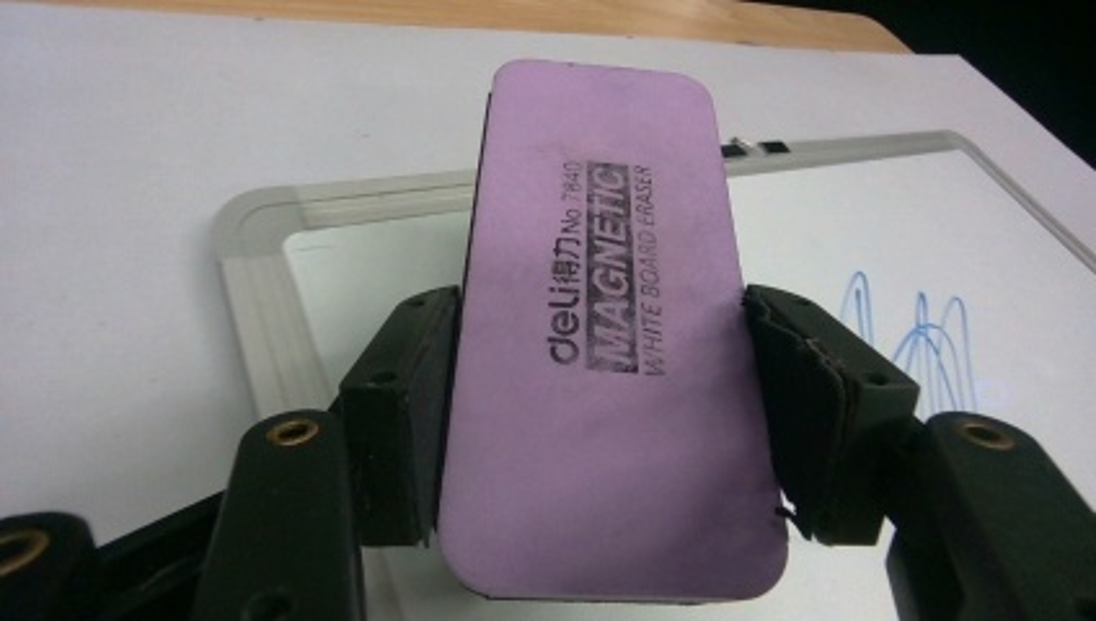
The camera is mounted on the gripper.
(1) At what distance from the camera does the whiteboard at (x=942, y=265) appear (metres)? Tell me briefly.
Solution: Its depth is about 0.278 meters.
